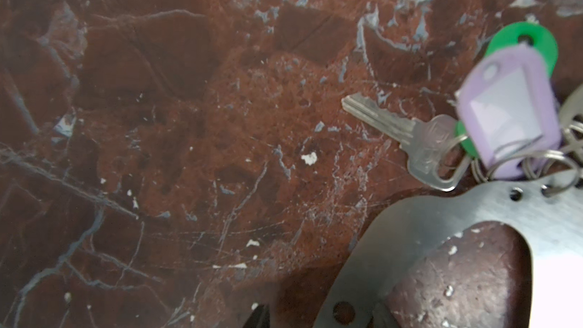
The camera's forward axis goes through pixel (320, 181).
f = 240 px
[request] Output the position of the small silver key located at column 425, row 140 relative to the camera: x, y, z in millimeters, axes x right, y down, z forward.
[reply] (41, -15, 93)
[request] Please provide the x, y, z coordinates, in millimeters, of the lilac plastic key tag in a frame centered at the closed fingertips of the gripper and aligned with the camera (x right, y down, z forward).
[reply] (54, -73, -25)
